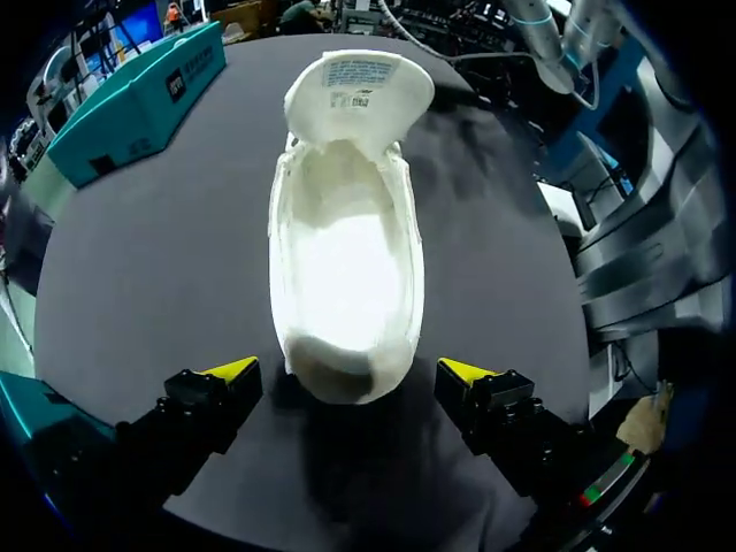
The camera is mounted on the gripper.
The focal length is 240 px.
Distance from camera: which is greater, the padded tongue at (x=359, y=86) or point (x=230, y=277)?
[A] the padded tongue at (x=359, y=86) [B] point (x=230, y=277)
[B] point (x=230, y=277)

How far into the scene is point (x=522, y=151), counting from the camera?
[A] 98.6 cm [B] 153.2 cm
[B] 153.2 cm

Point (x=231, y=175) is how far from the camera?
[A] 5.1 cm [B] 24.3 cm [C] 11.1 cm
[B] 24.3 cm

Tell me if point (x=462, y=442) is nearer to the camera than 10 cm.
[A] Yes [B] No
[B] No

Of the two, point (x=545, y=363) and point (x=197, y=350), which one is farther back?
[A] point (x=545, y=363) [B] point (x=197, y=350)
[A] point (x=545, y=363)

